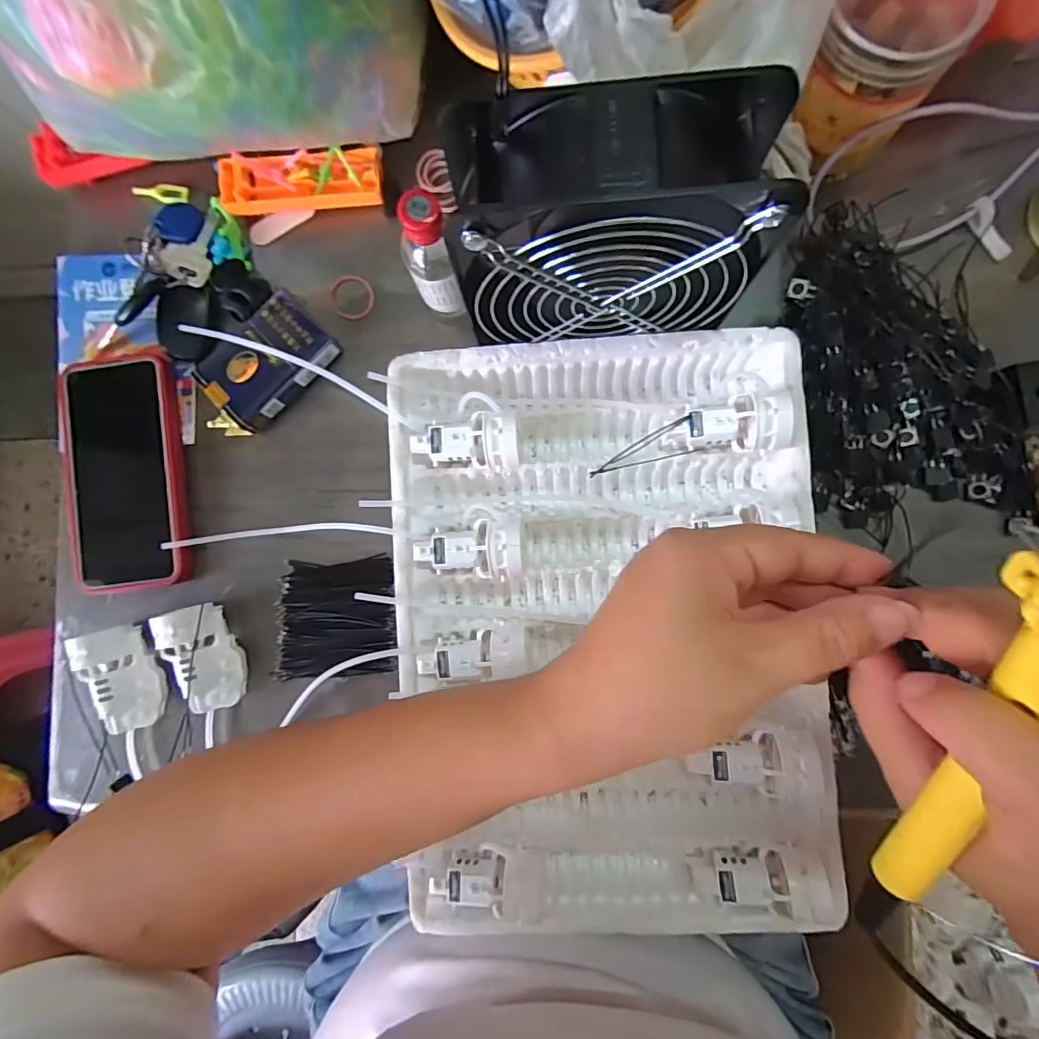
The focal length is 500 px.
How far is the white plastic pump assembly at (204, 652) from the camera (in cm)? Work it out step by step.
Edges: (179, 609), (229, 708)
Actual span ≈ 7.2 cm
Span in the image = √((229 − 179)² + (708 − 609)²) = 111 px
Distance = focal length × actual span ÷ span in the image = 500 × 7.2 ÷ 111 = 32.4 cm
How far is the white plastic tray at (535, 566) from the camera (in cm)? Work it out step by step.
Edges: (626, 335), (622, 932)
Actual span ≈ 36.3 cm
Span in the image = √((626 − 622)² + (932 − 335)²) = 597 px
Distance = focal length × actual span ÷ span in the image = 500 × 36.3 ÷ 597 = 30.4 cm
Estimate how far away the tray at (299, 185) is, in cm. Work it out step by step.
Edges: (217, 186), (382, 177)
Actual span ≈ 11.5 cm
Span in the image = √((382 − 217)² + (186 − 177)²) = 165 px
Distance = focal length × actual span ÷ span in the image = 500 × 11.5 ÷ 165 = 34.8 cm
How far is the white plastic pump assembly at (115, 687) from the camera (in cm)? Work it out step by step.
Edges: (95, 632), (146, 728)
Actual span ≈ 7.1 cm
Span in the image = √((146 − 95)² + (728 − 632)²) = 109 px
Distance = focal length × actual span ÷ span in the image = 500 × 7.1 ÷ 109 = 32.6 cm
